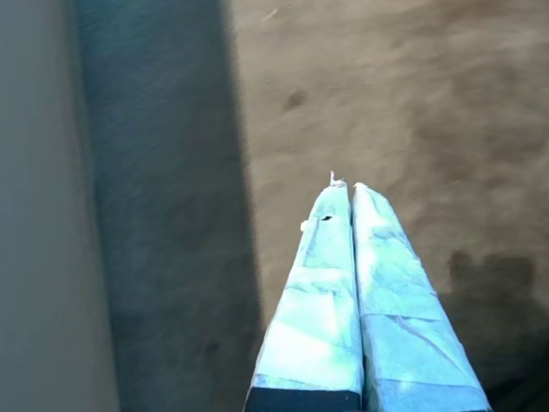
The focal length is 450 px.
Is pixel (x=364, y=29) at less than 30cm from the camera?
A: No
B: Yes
A
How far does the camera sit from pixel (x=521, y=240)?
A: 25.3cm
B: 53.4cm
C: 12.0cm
B
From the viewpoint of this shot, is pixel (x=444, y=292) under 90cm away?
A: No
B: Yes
B
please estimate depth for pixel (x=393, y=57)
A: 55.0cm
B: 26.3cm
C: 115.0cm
A
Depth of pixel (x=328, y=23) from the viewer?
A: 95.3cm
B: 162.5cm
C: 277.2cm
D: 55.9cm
D
